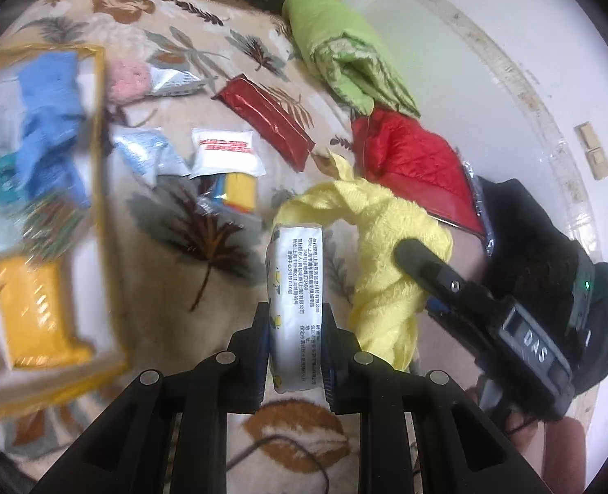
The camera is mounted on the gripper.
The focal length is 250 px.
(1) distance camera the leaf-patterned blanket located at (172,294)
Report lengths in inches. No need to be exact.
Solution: Approximately 7 in.
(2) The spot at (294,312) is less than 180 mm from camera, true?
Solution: Yep
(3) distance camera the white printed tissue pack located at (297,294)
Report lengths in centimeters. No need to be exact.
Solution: Approximately 10 cm.
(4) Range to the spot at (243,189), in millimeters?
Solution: Approximately 238 mm.
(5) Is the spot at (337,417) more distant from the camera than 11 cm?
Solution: Yep
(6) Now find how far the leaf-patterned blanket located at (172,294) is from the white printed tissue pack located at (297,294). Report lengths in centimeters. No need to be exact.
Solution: ~13 cm
